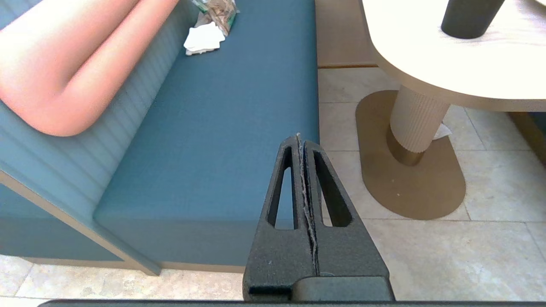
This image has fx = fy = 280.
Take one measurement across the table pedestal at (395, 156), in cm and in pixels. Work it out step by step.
True size ≈ 39.5 cm
Opposite edges: (361, 164), (450, 145)
Size in the image = sqrt((450 - 361)^2 + (164 - 145)^2) = 91 px
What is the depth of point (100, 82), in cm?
65.9
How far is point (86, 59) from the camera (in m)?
0.649
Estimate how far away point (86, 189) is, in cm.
69.4
